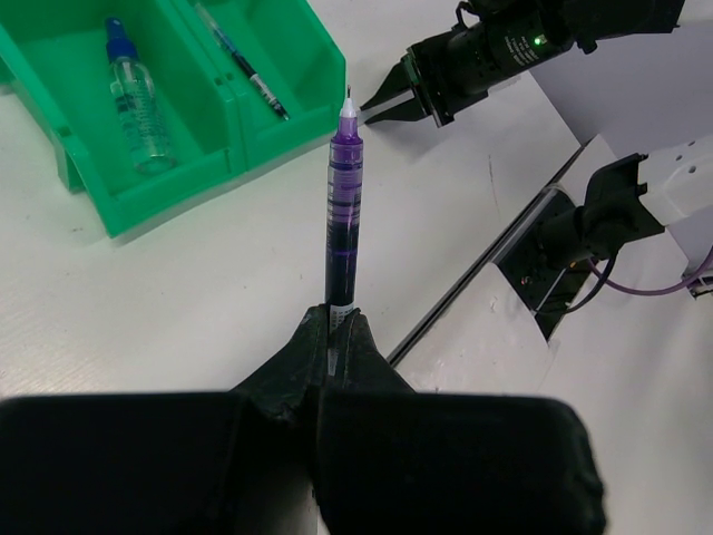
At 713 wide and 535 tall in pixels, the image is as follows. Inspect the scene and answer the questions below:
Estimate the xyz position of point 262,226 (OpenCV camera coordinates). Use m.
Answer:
(-0.084, -0.040, 0.392)

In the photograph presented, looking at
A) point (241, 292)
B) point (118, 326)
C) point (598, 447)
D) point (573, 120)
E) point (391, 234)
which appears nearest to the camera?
point (118, 326)

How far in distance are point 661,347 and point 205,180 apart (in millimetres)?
675

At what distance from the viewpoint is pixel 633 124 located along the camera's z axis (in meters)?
0.680

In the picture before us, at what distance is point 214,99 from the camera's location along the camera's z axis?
1.073ft

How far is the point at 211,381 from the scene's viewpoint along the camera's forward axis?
1.100ft

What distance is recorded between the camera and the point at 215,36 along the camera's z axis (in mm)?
413

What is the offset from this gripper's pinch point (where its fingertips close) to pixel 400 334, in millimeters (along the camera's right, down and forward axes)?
(49, 46, 282)

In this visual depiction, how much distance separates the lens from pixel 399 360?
1.375 ft

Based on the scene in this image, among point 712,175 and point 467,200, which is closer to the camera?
point 712,175

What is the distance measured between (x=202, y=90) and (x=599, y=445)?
1.882 feet

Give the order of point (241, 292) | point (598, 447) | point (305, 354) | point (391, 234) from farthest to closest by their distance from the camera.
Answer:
point (598, 447), point (391, 234), point (241, 292), point (305, 354)

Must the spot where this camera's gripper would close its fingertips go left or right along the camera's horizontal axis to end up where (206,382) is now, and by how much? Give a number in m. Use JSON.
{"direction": "left", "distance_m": 0.109}

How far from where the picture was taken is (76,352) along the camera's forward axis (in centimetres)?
29.8

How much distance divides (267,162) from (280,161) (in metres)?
0.013

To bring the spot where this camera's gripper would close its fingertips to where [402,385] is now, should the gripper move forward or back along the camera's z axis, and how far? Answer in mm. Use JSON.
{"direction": "back", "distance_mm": 64}

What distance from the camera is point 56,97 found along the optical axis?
1.093ft

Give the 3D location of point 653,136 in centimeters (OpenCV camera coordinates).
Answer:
(46.1, -20.9, 67.1)

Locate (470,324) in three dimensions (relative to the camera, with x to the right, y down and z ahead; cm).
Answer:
(12.3, 5.7, 47.1)

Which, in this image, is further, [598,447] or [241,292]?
[598,447]

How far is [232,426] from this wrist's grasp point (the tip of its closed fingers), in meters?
0.111

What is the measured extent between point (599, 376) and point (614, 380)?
0.031 meters

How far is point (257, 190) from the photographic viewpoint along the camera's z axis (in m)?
0.401

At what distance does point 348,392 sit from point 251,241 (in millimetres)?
363

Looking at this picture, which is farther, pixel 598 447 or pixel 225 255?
pixel 598 447

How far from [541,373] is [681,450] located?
28.2 cm

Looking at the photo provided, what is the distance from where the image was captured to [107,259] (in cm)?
32.4
